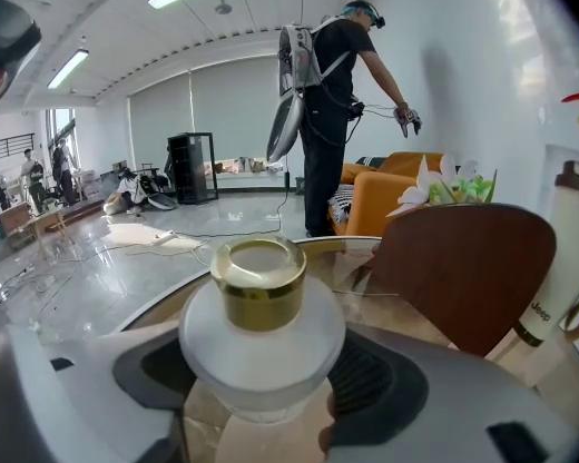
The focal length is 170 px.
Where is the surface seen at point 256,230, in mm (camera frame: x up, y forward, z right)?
(6, 1470, -292)

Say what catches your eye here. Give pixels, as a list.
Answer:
- small container [261, 327]
- white flask [569, 260]
- brown box [464, 273]
- backpack rig [301, 59]

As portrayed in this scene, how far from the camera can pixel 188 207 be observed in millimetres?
2190

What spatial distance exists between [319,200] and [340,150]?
1.082 feet

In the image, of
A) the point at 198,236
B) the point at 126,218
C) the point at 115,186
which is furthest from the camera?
the point at 115,186

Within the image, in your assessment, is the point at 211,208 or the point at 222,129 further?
the point at 222,129

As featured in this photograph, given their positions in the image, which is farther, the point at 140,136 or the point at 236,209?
the point at 140,136

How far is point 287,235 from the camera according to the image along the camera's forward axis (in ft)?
4.55

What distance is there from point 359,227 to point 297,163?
99.75 inches

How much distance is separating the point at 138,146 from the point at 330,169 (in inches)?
170.92

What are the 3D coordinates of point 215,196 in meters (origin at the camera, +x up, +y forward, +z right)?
(0.590, 2.555, -1.204)

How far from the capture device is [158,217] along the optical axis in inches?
71.40

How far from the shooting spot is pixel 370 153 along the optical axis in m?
2.54

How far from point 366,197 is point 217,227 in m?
1.35

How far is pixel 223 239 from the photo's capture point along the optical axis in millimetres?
1288

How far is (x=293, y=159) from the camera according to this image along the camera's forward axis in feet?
9.43

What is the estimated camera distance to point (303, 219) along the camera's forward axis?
175.8 cm

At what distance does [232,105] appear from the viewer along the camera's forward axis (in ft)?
8.55
